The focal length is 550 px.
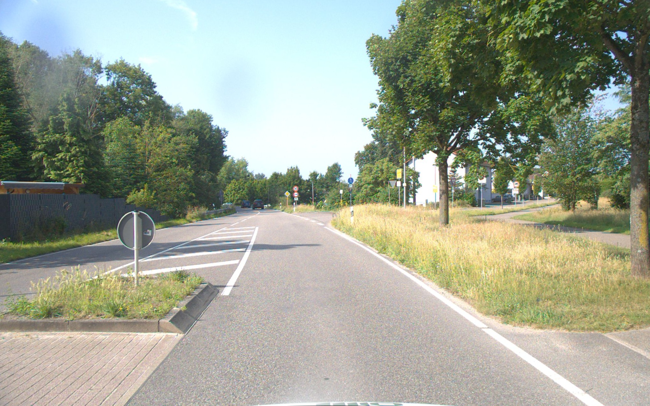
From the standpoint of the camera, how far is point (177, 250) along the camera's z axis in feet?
47.1

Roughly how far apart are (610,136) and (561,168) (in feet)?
15.7

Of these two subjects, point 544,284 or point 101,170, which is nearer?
point 544,284

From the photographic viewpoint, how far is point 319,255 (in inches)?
522

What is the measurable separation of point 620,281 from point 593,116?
102ft

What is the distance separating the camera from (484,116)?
22.9 metres

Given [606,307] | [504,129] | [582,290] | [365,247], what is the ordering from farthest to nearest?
1. [504,129]
2. [365,247]
3. [582,290]
4. [606,307]

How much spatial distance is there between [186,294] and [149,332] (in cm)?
143

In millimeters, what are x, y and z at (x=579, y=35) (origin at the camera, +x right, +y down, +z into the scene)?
(2921, -1835, 6417)

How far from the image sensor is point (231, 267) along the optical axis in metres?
10.9

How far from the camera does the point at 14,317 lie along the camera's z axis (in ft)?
20.0

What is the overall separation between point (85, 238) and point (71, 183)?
7.51 m

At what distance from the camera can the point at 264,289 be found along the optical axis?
8.59 meters

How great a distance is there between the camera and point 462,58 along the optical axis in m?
10.2

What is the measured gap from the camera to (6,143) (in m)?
27.8

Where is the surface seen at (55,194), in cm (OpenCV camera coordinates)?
(-1144, -21, 2273)

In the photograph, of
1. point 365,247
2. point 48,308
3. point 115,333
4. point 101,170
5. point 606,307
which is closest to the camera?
point 115,333

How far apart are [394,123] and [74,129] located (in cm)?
1703

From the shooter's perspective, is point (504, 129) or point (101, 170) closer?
point (504, 129)

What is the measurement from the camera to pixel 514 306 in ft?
23.5

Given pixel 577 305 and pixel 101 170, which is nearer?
pixel 577 305

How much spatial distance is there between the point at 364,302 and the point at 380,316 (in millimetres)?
891

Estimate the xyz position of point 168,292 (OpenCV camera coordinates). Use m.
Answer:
(-2.14, 1.17, 7.24)
